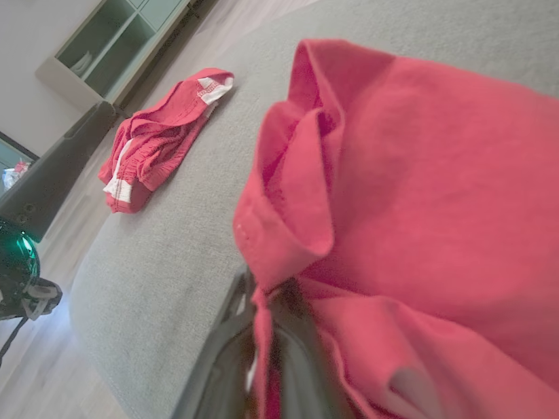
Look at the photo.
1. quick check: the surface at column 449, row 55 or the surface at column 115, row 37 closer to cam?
The surface at column 449, row 55, by the look of it.
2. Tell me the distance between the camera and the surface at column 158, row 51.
231.9 centimetres from the camera.
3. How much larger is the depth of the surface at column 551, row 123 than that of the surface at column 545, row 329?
3.3 centimetres more distance.
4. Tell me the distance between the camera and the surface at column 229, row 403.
It's 5.9 centimetres away.
